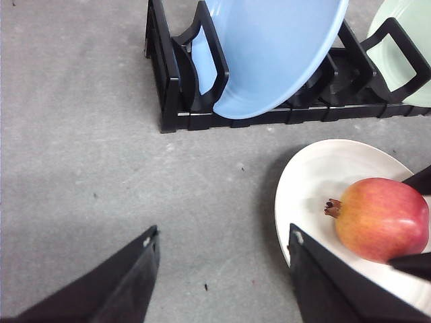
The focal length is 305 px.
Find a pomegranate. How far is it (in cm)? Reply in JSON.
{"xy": [384, 219], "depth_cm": 25.4}
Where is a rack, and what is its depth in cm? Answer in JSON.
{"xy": [175, 101], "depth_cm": 28.8}
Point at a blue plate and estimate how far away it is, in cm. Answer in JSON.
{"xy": [269, 54], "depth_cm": 30.8}
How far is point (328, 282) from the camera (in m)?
0.084
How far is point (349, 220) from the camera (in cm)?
27.8
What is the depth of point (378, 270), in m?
0.306
